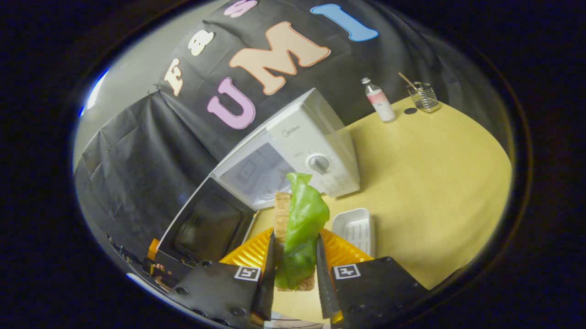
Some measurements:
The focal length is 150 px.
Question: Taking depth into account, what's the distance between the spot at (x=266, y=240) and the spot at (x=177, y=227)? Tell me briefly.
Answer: The spot at (x=177, y=227) lies at a distance from the spot at (x=266, y=240) of about 386mm.

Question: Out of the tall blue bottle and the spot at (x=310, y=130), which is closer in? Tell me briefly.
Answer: No tall blue bottle in view, so I can't say.

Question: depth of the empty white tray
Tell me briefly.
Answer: The empty white tray lies at roughly 223mm from the camera.

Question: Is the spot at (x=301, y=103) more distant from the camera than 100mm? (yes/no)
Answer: Yes

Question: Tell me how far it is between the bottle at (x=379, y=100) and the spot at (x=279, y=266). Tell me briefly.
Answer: The straight-line distance between the bottle at (x=379, y=100) and the spot at (x=279, y=266) is 488mm.

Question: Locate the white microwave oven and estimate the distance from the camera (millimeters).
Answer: (x=311, y=155), 260mm

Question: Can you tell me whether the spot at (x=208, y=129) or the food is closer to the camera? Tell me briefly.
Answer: Between the spot at (x=208, y=129) and the food, the lens is nearest to the food.

